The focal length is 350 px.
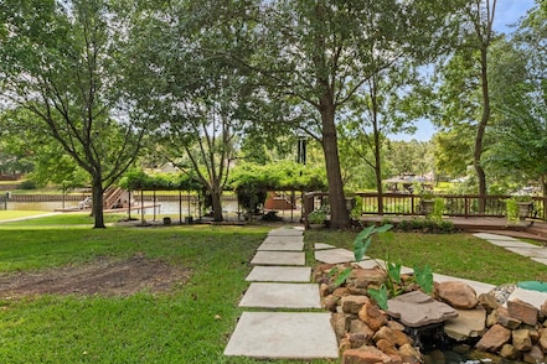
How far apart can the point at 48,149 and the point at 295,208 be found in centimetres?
1083

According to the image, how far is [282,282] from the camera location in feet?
15.2

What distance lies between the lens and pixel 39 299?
13.6ft

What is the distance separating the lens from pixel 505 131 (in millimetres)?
8352

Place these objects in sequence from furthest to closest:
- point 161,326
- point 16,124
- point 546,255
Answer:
point 16,124 > point 546,255 > point 161,326

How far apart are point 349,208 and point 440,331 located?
6.24 m

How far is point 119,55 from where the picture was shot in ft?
29.5

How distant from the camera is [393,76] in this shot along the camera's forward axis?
10065 millimetres

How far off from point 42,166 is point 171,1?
12989mm

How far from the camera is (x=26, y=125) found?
37.7 feet

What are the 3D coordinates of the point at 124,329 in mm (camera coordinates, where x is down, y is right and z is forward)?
(1318, -1323, 3265)

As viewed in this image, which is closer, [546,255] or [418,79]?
[546,255]

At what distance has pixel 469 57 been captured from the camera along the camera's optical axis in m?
11.6

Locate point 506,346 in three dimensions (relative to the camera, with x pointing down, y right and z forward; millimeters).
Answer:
(1584, 2258, 3397)

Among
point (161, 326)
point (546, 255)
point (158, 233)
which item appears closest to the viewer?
point (161, 326)

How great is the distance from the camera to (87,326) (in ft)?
10.9

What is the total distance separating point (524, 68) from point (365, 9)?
358 inches

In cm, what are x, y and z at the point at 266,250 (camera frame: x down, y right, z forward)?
(127, -13, 664)

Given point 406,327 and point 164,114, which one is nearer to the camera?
point 406,327

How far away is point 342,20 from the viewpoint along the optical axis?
684 centimetres

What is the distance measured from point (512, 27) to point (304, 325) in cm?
1415

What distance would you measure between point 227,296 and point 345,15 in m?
5.77
